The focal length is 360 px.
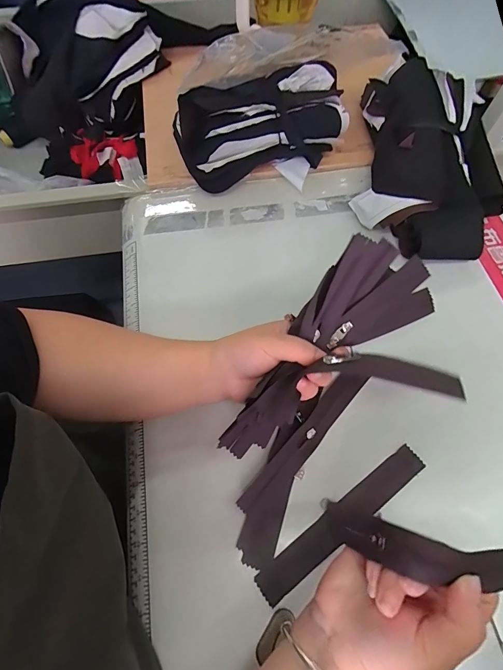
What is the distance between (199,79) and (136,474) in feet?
1.558

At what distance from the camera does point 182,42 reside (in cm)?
63.1

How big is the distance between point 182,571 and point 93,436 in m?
0.222

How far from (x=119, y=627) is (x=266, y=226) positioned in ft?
1.425

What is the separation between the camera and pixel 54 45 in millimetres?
574

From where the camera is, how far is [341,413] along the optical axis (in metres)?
0.379

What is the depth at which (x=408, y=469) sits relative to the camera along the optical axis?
1.179ft

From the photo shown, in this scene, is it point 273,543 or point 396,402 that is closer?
point 273,543

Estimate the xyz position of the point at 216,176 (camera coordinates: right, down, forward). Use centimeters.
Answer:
(-4.9, -22.0, 47.6)

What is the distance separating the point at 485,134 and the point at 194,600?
0.660 meters

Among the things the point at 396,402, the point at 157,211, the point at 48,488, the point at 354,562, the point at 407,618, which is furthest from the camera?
the point at 157,211

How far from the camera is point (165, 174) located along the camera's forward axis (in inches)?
19.73

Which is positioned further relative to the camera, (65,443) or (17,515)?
(65,443)

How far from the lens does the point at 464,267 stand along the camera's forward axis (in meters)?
0.448

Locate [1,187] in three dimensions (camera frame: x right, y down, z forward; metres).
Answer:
(-0.372, -0.220, 0.495)

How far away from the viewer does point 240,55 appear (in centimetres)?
41.5

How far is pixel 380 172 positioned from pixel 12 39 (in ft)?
2.271

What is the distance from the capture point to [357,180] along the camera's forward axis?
0.517 meters

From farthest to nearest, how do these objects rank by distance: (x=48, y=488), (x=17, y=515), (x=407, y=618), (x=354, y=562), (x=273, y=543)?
1. (x=273, y=543)
2. (x=354, y=562)
3. (x=407, y=618)
4. (x=48, y=488)
5. (x=17, y=515)

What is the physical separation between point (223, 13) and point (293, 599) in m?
1.108

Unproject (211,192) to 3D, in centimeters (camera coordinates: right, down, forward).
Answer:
(-5.8, -20.4, 49.3)

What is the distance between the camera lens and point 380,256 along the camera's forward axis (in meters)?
0.317

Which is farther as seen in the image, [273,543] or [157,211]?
[157,211]
